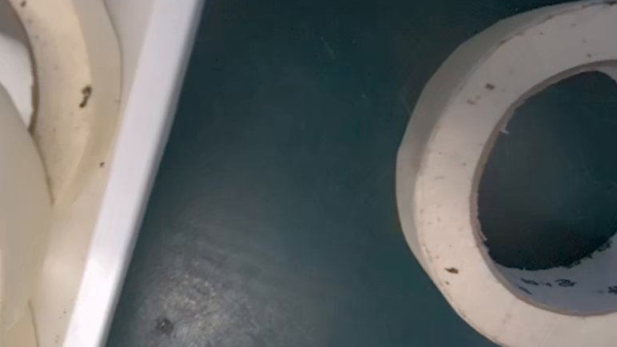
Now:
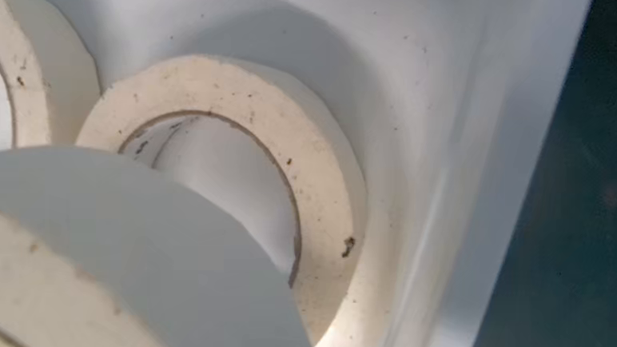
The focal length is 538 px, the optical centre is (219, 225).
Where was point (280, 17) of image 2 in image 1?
out of view
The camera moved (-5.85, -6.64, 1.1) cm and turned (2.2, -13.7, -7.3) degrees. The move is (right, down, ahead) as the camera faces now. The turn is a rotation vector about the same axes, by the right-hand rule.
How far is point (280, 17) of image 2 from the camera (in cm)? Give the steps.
Match in image 1: out of view, so can't triangulate
Estimated depth ≈ 20.7 cm
